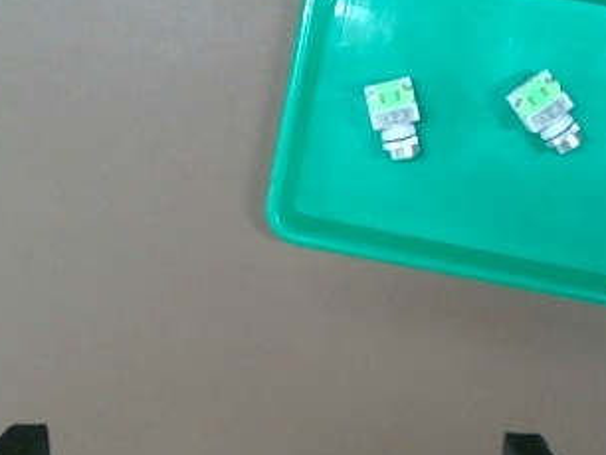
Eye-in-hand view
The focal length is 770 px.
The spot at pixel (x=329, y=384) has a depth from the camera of 67.4 centimetres.
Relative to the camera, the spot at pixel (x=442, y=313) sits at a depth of 65.3 centimetres.
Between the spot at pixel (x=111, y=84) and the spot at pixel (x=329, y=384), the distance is 31.5 centimetres.
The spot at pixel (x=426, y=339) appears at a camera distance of 65.9 centimetres.
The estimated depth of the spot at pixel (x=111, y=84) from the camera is 63.2 centimetres.
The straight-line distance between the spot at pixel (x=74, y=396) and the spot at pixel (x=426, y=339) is 31.5 centimetres.
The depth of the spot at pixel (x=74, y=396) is 69.3 centimetres.
